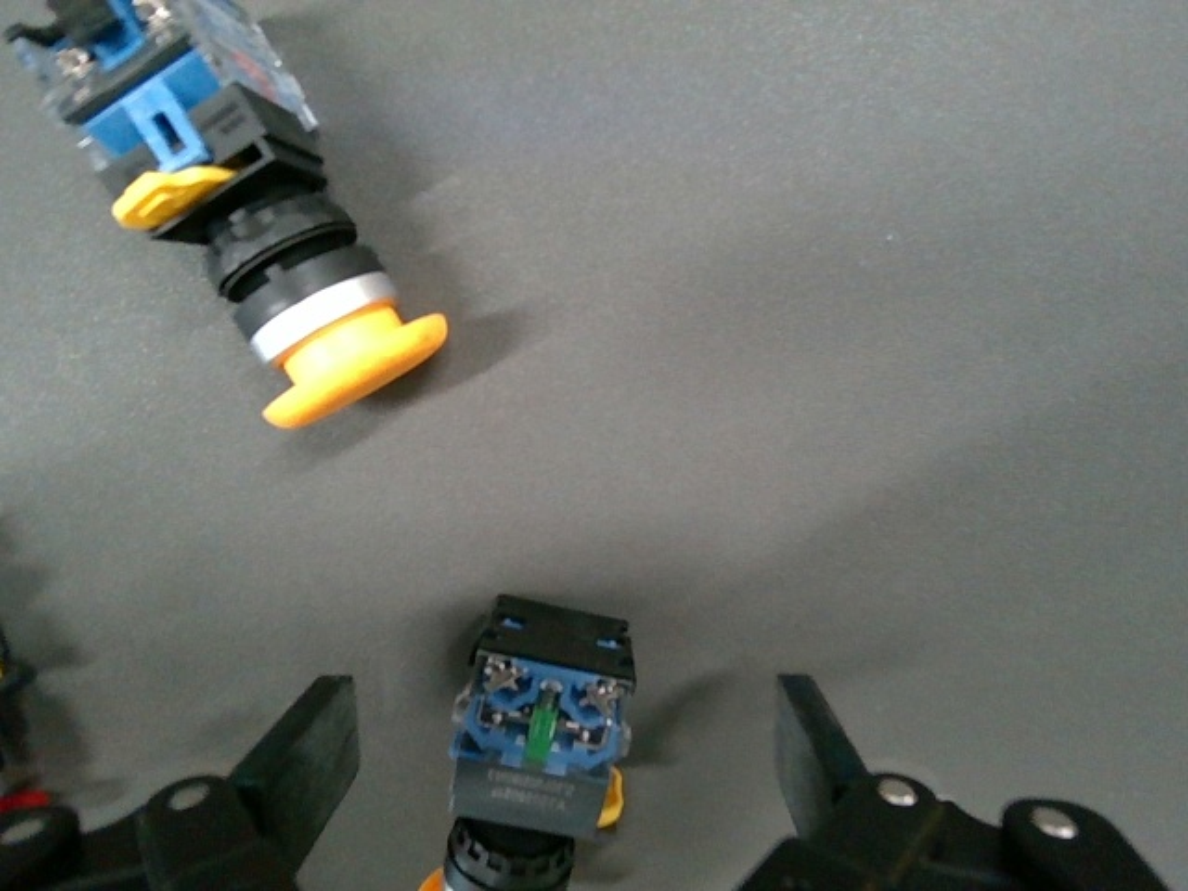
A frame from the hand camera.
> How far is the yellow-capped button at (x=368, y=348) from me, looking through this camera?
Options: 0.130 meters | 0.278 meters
0.130 meters
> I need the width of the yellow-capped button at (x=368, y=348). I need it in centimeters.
1.4 centimeters
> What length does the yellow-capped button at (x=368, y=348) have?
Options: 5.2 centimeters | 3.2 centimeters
3.2 centimeters
